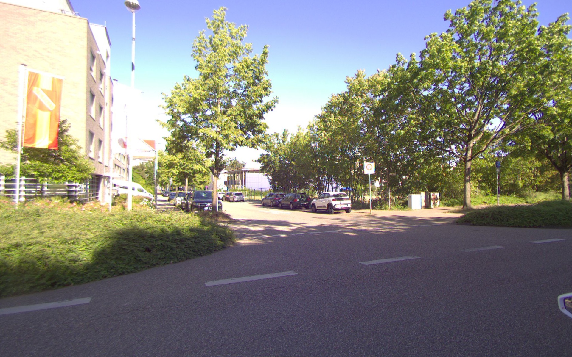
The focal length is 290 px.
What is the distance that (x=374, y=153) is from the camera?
21375 millimetres

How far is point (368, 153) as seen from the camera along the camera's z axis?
21120 mm

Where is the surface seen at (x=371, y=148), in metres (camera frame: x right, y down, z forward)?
(5.75, -2.14, 20.29)

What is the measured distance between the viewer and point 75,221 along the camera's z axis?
6145 millimetres

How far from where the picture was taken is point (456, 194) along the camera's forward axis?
21.7 metres

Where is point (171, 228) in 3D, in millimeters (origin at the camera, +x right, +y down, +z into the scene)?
(-2781, 1107, 7013)

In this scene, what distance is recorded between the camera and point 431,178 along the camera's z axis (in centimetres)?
2149

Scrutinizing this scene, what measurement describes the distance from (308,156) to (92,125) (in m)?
18.0

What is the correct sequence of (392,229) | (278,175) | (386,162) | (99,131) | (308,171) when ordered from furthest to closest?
(278,175), (308,171), (99,131), (386,162), (392,229)

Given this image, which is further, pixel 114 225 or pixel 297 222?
pixel 297 222

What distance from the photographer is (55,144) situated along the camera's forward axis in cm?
1267

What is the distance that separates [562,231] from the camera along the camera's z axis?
392 inches

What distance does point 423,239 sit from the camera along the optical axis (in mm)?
8680

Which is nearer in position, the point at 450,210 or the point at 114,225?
the point at 114,225

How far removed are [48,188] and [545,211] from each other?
27.4 m

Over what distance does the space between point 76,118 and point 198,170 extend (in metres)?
12.4

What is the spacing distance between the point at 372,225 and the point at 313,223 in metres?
2.49

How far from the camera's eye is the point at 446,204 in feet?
66.9

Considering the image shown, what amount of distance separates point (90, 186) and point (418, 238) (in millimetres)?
26366

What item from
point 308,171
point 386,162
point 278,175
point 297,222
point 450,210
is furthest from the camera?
point 278,175

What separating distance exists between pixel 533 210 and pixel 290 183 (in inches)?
982

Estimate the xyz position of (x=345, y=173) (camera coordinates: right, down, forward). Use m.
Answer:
(4.90, -0.58, 25.30)

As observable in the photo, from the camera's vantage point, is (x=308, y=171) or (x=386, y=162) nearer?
(x=386, y=162)
